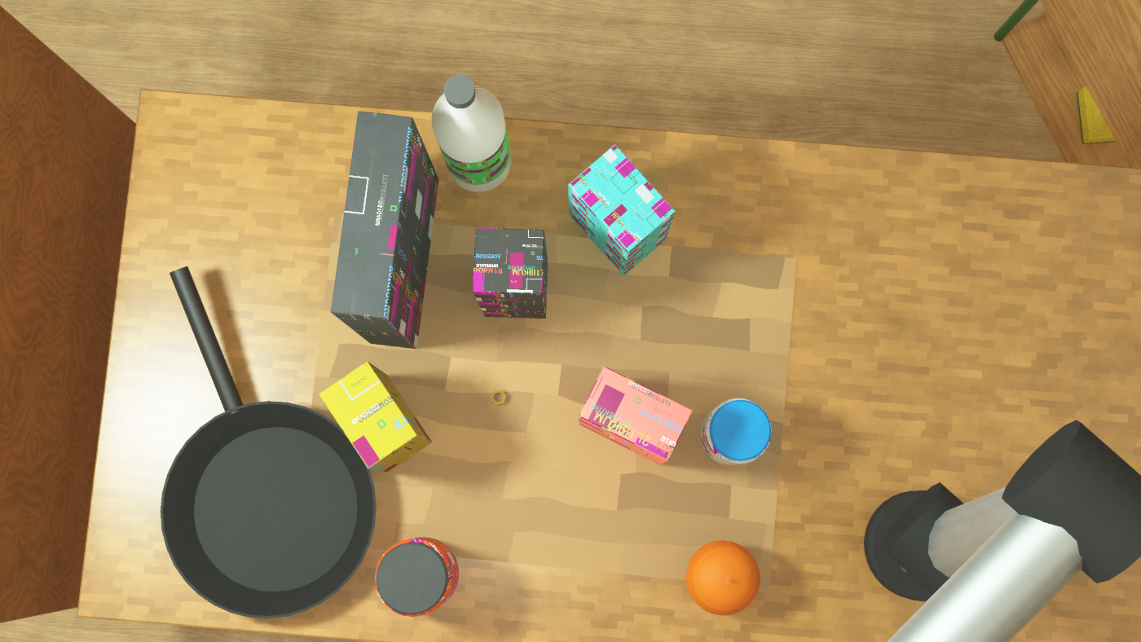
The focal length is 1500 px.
I want to know how far the bottle located at column 472, row 134 is from the camera. Answer: About 154 cm.
How far is the box located at column 375, row 418 from where the picture was taken? Answer: About 155 cm.
What distance separates the jar located at column 736, row 432 from the camera? Answer: About 161 cm.
Give me the range from the camera to the point at column 712, row 108. Answer: About 252 cm.
Distance of the point at column 1107, row 118 from the lens? Answer: About 229 cm.
In three-dimensional space, how far apart are the jar located at column 736, row 432 and the bottle located at column 472, row 134? Answer: About 42 cm.
distance from camera to the point at column 403, row 554? Answer: About 158 cm.
